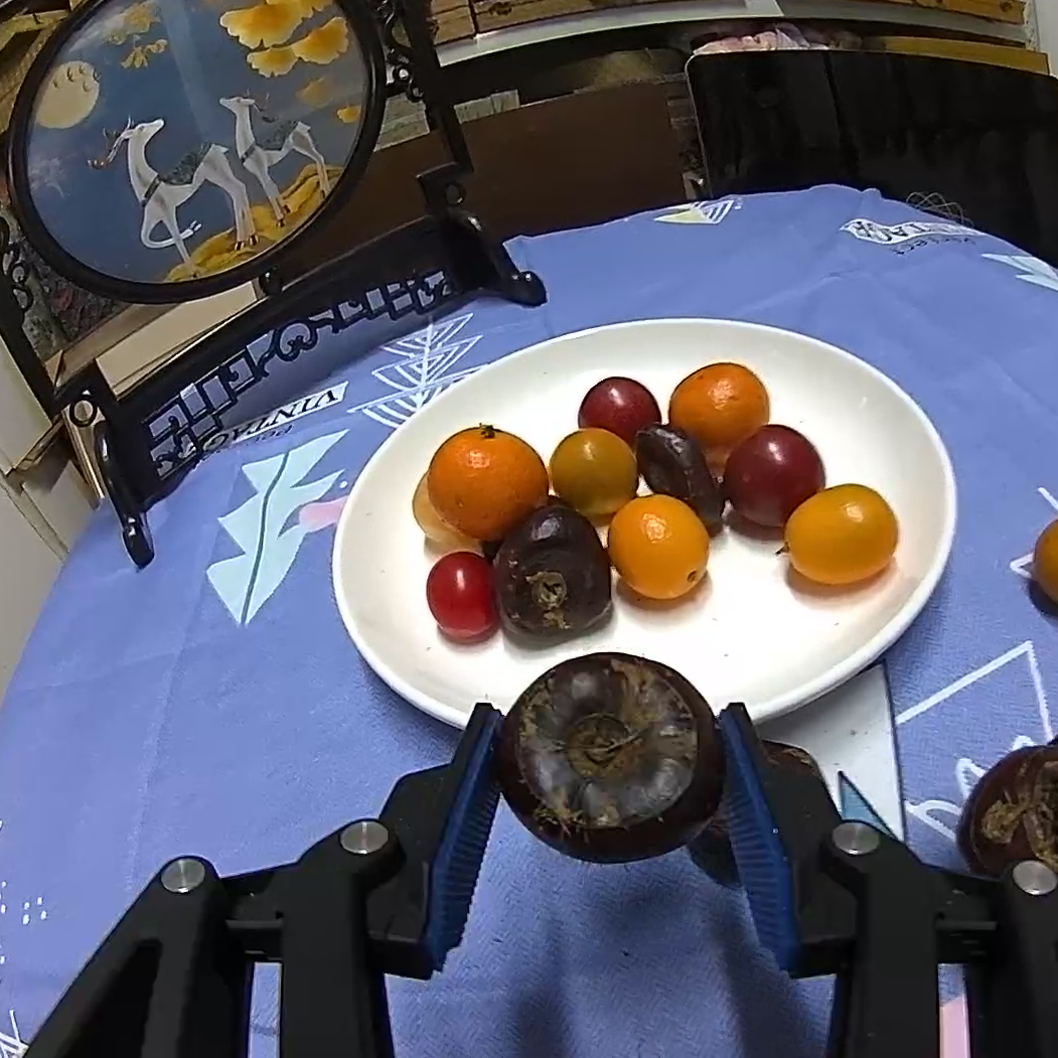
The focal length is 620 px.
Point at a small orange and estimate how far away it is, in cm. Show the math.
Position in the image: (657, 545)
Edge pixels: (658, 495), (658, 599)
Apparent size = 599 − 495 = 104 px
Physical size ≈ 3.6 cm
Depth = focal length × physical size / apparent size = 620 × 3.6 / 104 = 21.5 cm
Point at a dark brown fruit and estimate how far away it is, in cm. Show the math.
Position in the image: (607, 749)
Edge pixels: (498, 780), (717, 736)
Apparent size = √((717 − 498)² + (780 − 736)²) = 223 px
Physical size ≈ 4.0 cm
Depth = focal length × physical size / apparent size = 620 × 4.0 / 223 = 11.1 cm
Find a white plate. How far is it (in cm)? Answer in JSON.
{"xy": [764, 644], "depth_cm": 20.6}
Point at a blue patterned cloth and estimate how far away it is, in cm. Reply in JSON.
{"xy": [607, 1044], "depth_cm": 13.0}
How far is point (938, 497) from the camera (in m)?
0.203
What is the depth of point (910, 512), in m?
0.217
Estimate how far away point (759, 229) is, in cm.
51.8
